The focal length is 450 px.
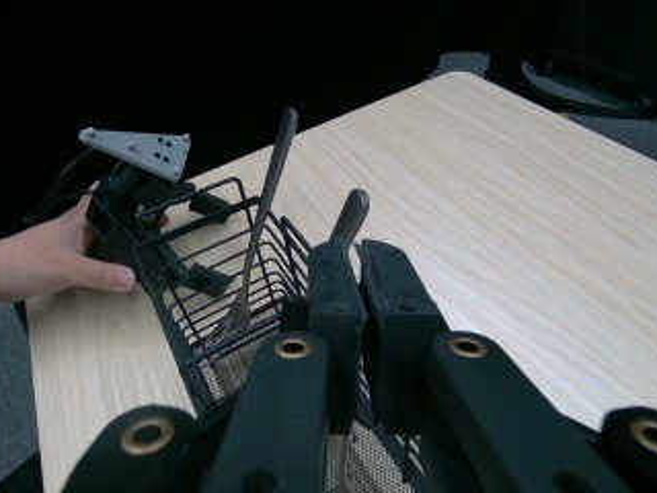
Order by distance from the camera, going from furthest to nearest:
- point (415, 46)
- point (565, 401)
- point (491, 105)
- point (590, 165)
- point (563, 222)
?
point (415, 46)
point (491, 105)
point (590, 165)
point (563, 222)
point (565, 401)

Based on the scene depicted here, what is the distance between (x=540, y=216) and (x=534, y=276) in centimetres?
7.4

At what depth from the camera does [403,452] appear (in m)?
0.269

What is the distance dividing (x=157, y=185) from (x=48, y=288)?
119mm

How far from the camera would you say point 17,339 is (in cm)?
119.9

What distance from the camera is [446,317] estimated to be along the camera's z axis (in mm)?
355

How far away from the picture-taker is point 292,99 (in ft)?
4.295

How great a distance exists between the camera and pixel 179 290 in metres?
0.398

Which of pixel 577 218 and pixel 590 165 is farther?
pixel 590 165

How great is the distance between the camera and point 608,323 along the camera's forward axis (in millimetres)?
338

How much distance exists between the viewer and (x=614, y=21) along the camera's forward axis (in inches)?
57.88

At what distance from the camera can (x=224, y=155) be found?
128.4 centimetres

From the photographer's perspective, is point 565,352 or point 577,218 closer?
point 565,352

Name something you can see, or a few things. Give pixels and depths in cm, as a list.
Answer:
- utensil handle (350, 218): 17.5 cm

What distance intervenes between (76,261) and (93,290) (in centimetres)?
8.1

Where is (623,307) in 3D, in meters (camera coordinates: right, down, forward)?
(0.225, 0.046, 0.346)

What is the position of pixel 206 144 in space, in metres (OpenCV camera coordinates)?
(-0.341, -0.283, 1.228)

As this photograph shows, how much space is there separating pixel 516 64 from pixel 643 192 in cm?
128.3
